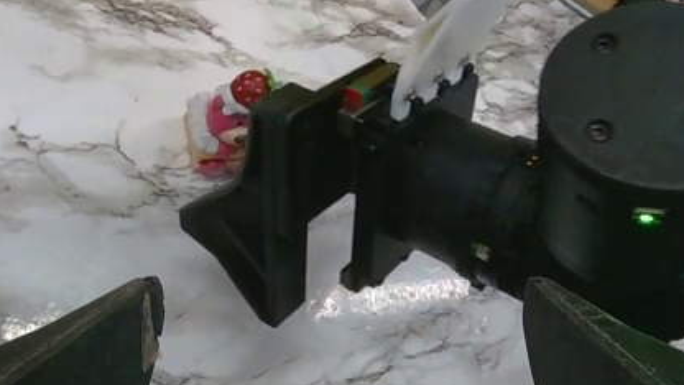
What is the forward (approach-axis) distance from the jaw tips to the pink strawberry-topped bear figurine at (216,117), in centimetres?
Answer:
18.1 cm.
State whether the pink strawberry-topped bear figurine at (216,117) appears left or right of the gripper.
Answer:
Left.
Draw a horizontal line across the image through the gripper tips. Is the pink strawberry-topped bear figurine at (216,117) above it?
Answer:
Yes.
